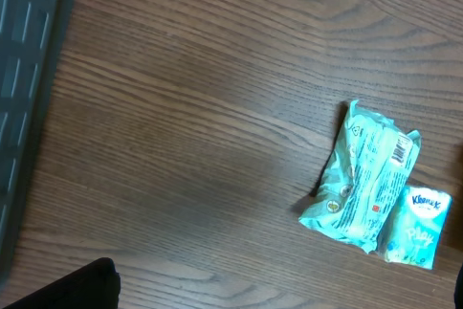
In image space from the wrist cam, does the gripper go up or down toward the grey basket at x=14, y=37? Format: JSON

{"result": "up"}

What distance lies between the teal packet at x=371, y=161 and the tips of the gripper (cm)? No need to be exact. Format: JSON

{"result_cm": 20}

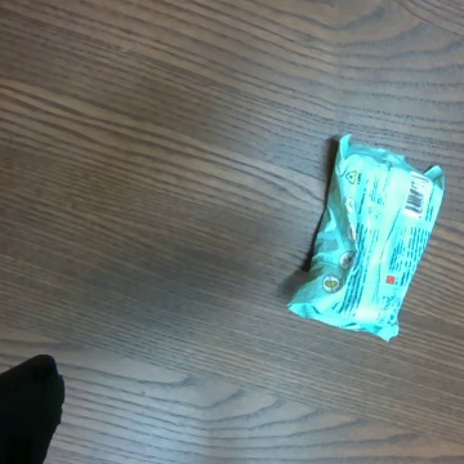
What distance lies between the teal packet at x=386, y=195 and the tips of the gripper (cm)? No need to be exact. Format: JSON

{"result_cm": 20}

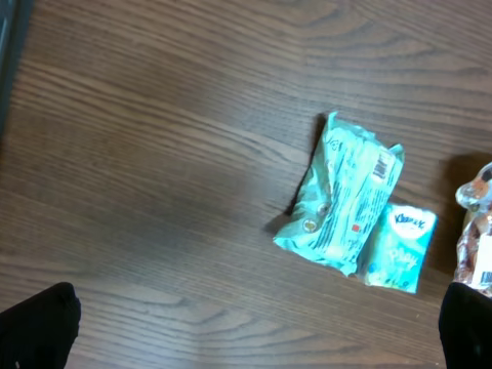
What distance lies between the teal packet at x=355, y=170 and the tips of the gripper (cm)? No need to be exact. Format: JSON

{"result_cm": 21}

